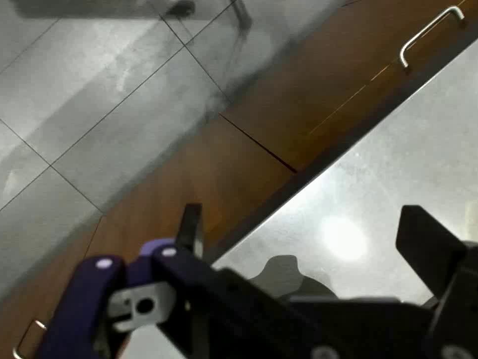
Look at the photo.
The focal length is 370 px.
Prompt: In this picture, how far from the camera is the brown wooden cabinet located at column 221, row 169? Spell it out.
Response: thirty-one inches

